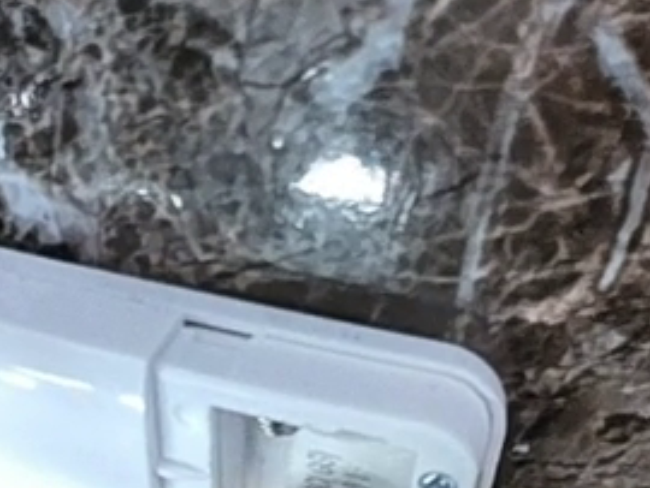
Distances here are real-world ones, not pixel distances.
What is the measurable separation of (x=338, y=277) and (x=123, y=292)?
2.4cm

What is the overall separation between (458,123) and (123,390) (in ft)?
0.14

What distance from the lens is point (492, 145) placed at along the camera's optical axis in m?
0.08

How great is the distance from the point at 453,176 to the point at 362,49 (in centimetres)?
1.5

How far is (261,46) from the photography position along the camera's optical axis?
0.08 m

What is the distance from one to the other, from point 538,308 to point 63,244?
57 mm

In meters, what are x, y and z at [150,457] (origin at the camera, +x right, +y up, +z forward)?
(-0.019, -0.023, 0.086)

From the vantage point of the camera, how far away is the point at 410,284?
0.09 metres

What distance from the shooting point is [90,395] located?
84 millimetres

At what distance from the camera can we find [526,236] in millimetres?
79

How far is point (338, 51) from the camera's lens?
0.251 feet

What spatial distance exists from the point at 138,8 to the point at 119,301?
1.26 inches

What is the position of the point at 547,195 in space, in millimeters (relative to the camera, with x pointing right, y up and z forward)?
(21, 4, 76)

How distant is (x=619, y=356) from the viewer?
8.2 cm

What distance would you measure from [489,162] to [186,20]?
0.03m

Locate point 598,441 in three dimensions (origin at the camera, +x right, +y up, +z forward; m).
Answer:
(0.031, -0.022, 0.087)

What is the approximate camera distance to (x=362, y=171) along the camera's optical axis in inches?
3.21

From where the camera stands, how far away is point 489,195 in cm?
7.8
